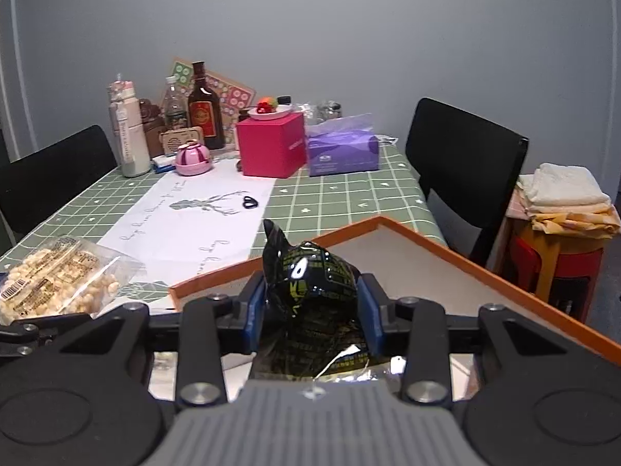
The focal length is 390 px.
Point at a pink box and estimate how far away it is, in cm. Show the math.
Location: (273, 147)
Endpoints: (269, 120), (277, 177)
Span in the image = sqrt((277 - 269)^2 + (177 - 120)^2) = 58 px
Actual span ≈ 12.2 cm
Distance = focal length * actual span / span in the image = 390 * 12.2 / 58 = 82.0 cm
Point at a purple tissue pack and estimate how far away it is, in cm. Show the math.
Location: (339, 152)
Endpoints: (308, 155), (378, 148)
Span in the image = sqrt((378 - 308)^2 + (155 - 148)^2) = 70 px
Actual span ≈ 14.6 cm
Distance = focal length * actual span / span in the image = 390 * 14.6 / 70 = 81.3 cm
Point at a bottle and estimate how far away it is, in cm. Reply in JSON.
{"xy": [205, 103], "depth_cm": 103.8}
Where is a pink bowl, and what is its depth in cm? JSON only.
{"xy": [193, 159], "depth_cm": 86.4}
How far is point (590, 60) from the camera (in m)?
0.953
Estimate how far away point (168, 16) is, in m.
0.981
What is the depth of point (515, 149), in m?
0.545
